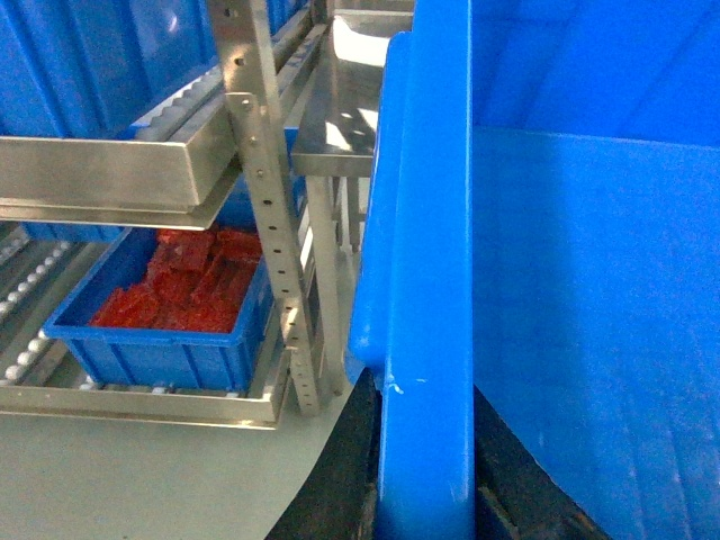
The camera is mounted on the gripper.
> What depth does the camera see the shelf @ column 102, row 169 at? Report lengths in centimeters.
47.3 cm
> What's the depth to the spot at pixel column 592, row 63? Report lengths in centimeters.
26.4 cm
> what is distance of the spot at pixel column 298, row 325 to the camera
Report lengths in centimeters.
88.9 cm
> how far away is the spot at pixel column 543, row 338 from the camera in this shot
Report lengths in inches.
9.8 in
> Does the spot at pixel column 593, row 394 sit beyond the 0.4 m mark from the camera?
no
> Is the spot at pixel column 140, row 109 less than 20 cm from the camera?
no
